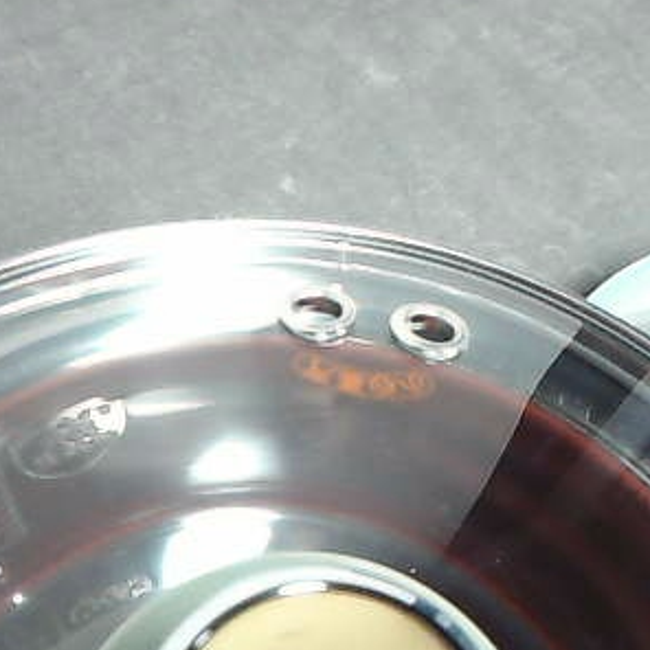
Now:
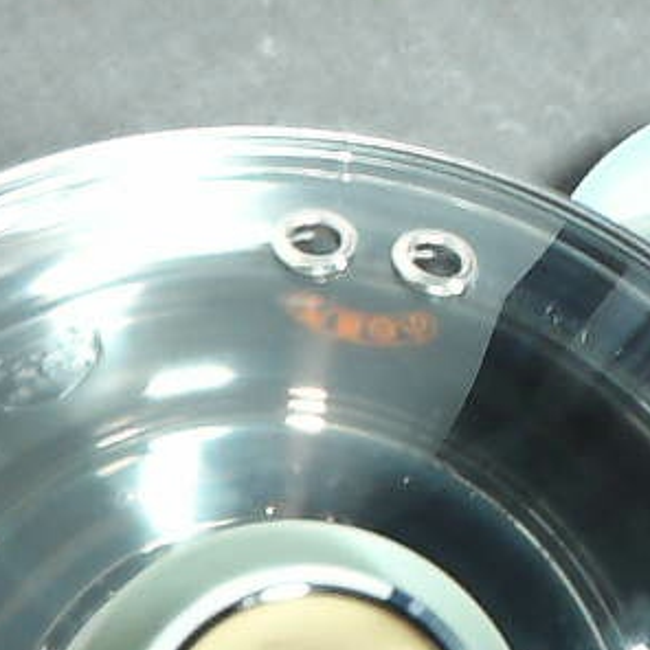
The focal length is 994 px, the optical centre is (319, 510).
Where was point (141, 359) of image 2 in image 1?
[162, 430]
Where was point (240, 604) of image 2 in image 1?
[257, 599]
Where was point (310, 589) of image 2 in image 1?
[328, 587]
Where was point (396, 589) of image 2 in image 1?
[408, 599]
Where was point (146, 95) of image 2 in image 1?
[172, 222]
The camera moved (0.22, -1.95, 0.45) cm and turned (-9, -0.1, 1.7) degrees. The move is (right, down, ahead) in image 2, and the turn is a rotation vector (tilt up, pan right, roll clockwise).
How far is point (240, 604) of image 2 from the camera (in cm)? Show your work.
In image 1: (257, 599)
Lens distortion: small
With the camera's turn undone = (257, 599) rotated by (9, 0.1, -1.7) degrees = (259, 444)
Parallax in y = 444 - 604 = -160 px
Pixels from centre = 444 - 510 = -66 px
Depth = (focal length * move down - pixels from centre * move ahead) / parallax = (994 * (-1.95) - (-66) * 0.45) / (-160) = (-1938.3 - (-29.7)) / (-160) = -1908.6 / (-160) = 11.9 cm
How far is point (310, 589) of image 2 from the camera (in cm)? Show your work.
In image 1: (328, 587)
Lens distortion: small
With the camera's turn undone = (328, 587) rotated by (9, 0.1, -1.7) degrees = (330, 430)
Parallax in y = 430 - 589 = -159 px
Pixels from centre = 430 - 510 = -80 px
Depth = (focal length * move down - pixels from centre * move ahead) / parallax = (994 * (-1.95) - (-80) * 0.45) / (-159) = (-1938.3 - (-36)) / (-159) = -1902.3 / (-159) = 12.0 cm
